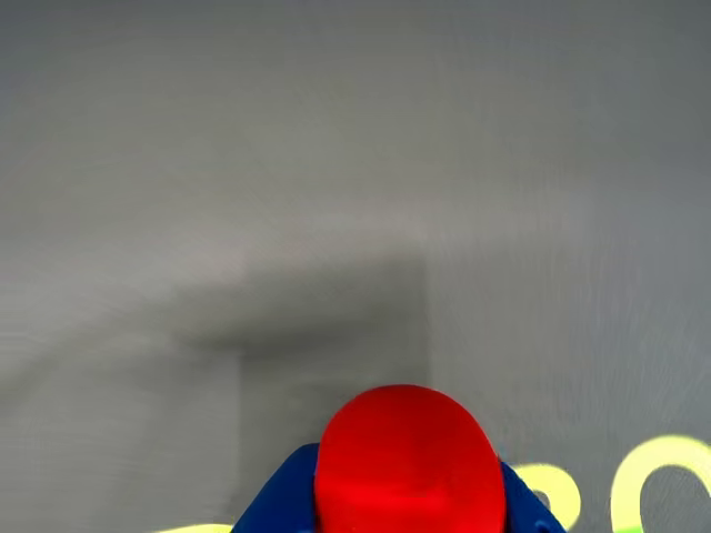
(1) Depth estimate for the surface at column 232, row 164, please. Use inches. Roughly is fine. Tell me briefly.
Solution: Roughly 5 inches from the viewpoint.
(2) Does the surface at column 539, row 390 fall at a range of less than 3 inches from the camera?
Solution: nope
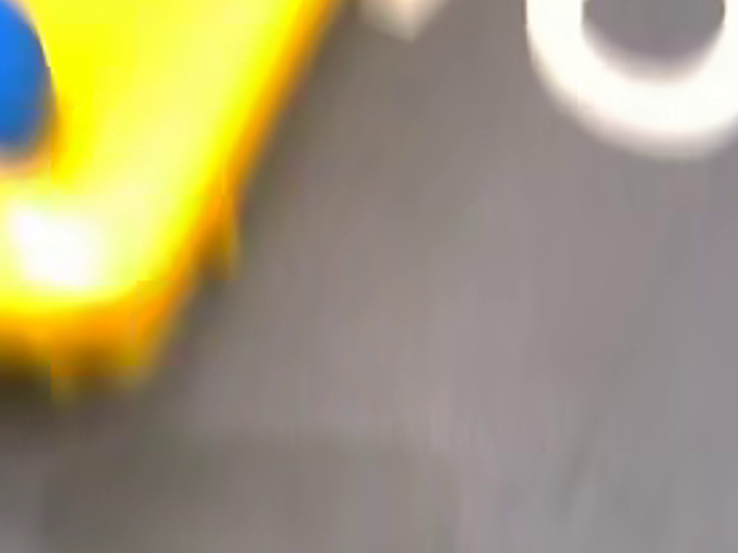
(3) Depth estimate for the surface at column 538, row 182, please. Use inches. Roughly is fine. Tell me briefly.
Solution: Roughly 6 inches from the viewpoint.
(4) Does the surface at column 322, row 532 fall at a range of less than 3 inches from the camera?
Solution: nope
